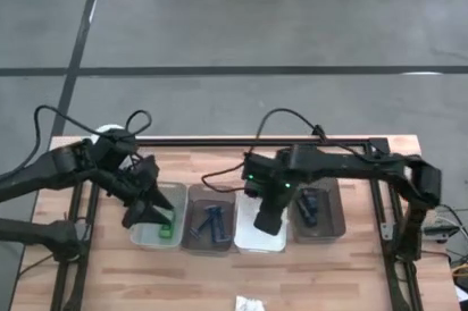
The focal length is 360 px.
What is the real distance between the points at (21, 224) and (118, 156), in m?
0.322
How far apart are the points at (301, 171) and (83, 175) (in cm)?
42.5
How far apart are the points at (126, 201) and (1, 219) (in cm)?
28.1
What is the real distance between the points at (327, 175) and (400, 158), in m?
0.136
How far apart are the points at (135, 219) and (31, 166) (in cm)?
21.9
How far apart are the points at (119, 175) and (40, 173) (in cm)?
14.8
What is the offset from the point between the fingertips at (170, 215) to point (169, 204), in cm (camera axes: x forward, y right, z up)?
1.8, -0.5, 2.3
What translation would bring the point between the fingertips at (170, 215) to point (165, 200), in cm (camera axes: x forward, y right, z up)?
1.3, -1.5, 3.3
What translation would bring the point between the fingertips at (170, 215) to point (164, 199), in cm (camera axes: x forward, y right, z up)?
1.2, -1.8, 3.6
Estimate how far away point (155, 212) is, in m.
0.765
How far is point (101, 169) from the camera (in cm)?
73.3
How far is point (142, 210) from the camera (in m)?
0.708
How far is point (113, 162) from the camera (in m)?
0.711
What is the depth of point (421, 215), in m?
0.775
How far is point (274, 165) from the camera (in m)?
0.790
